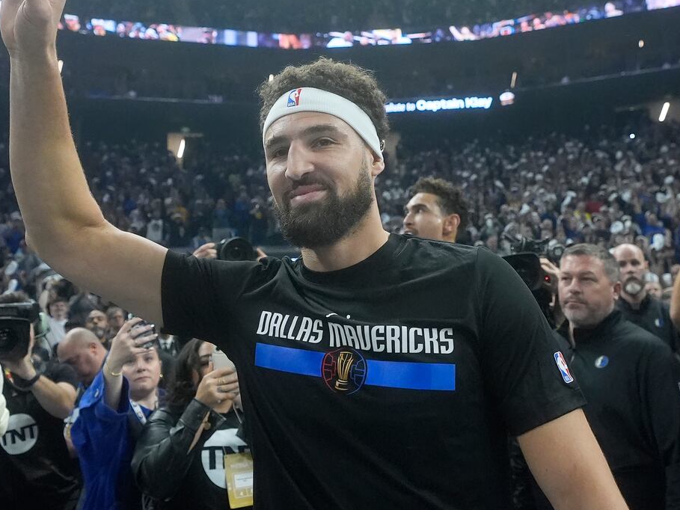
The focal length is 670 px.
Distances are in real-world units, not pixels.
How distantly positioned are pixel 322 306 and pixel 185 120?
25.9m

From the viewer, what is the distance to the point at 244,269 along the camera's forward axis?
1.62m

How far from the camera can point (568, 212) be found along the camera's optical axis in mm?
17019

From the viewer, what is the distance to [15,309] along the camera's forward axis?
10.7 ft

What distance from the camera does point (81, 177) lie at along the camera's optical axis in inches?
62.3

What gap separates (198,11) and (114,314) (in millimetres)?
23360

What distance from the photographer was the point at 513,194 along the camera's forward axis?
20221 mm

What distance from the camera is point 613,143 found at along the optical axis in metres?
22.0

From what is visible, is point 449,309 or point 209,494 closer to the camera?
point 449,309

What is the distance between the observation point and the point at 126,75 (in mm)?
25371

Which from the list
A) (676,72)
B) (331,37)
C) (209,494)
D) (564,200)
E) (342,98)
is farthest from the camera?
(331,37)

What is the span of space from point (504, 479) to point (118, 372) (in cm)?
206

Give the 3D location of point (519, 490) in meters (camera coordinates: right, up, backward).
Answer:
(0.79, -1.04, -2.89)

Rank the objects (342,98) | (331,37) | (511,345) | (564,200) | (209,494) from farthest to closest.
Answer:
(331,37), (564,200), (209,494), (342,98), (511,345)

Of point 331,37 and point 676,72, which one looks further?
point 331,37

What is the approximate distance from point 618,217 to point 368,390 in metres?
15.3

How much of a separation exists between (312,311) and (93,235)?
531 mm

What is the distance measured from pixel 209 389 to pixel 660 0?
80.8 feet

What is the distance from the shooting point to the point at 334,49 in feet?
87.2

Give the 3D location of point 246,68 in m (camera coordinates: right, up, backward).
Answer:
(-3.67, 7.41, -26.94)

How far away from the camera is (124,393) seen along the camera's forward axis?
300 centimetres

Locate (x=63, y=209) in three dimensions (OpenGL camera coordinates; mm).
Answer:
(-606, 99, -1515)

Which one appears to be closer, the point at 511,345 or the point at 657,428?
the point at 511,345
